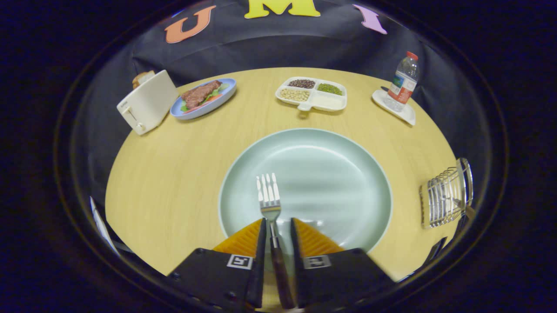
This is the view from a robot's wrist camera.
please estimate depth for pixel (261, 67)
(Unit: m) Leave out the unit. 0.546
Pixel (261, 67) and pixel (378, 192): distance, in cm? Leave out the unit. 74.1
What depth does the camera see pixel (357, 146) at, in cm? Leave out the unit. 16.8
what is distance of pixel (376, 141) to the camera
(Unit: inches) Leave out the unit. 8.2
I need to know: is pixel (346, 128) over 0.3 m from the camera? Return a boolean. false
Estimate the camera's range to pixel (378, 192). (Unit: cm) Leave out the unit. 14.1
